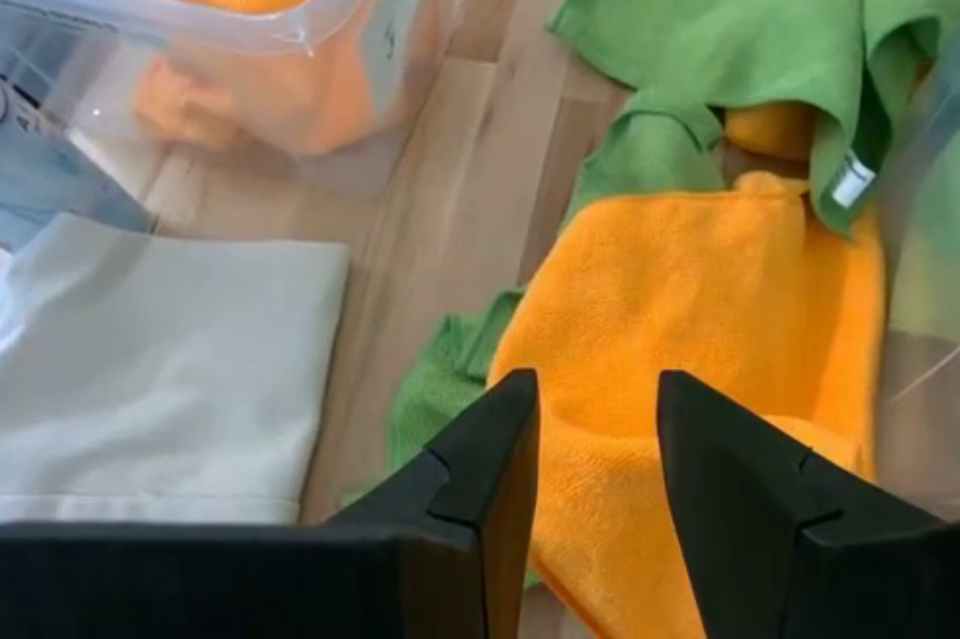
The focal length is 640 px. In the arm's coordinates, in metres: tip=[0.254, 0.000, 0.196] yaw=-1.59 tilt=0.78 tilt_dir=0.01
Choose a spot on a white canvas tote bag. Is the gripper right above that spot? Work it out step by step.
White canvas tote bag: at (133, 358)
Going straight down, the gripper lands at: (586, 505)
Error right in the picture ~ -0.210 m
Error up in the picture ~ 0.068 m
Picture right, in the arm's axes = (cos(yaw), sin(yaw)) = (cos(-1.59), sin(-1.59)) = (-0.019, -1.000)
Picture up, in the arm's axes = (-sin(yaw), cos(yaw)) = (1.000, -0.019)
Move = error right * picture right + error up * picture up = -0.210 * (-0.019, -1.000) + 0.068 * (1.000, -0.019) = (0.072, 0.209) m
Target = tip + move = (0.254, 0.000) + (0.072, 0.209) = (0.326, 0.209) m
Distance to move = sqrt(0.072**2 + 0.209**2) = 0.221 m
Lined up (within 0.02 m)? 0.221 >= 0.02, so no
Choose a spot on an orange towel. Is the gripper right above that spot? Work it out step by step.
Orange towel: at (720, 327)
Going straight down, the gripper lands at: (586, 505)
Error right in the picture ~ 0.062 m
Error up in the picture ~ 0.077 m
Picture right, in the arm's axes = (cos(yaw), sin(yaw)) = (cos(-1.59), sin(-1.59)) = (-0.019, -1.000)
Picture up, in the arm's axes = (-sin(yaw), cos(yaw)) = (1.000, -0.019)
Move = error right * picture right + error up * picture up = 0.062 * (-0.019, -1.000) + 0.077 * (1.000, -0.019) = (0.076, -0.063) m
Target = tip + move = (0.254, 0.000) + (0.076, -0.063) = (0.330, -0.063) m
Distance to move = sqrt(0.076**2 + (-0.063)**2) = 0.099 m
Lined up (within 0.02 m)? 0.099 >= 0.02, so no
